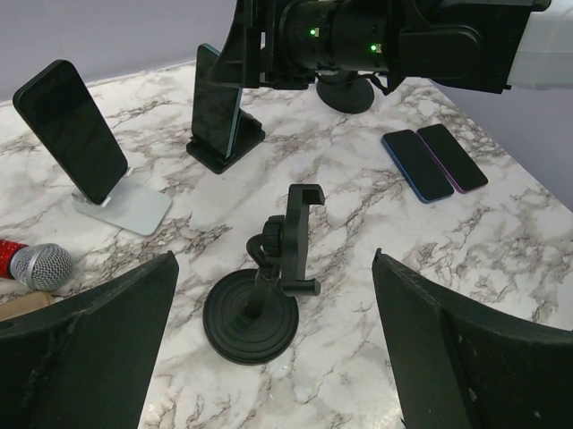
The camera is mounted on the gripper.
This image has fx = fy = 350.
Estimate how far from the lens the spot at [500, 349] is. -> 60 mm
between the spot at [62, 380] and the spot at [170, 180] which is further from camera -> the spot at [170, 180]
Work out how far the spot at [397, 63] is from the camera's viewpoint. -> 260 mm
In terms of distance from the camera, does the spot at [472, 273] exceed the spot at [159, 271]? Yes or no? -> yes
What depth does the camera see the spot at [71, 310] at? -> 86 mm
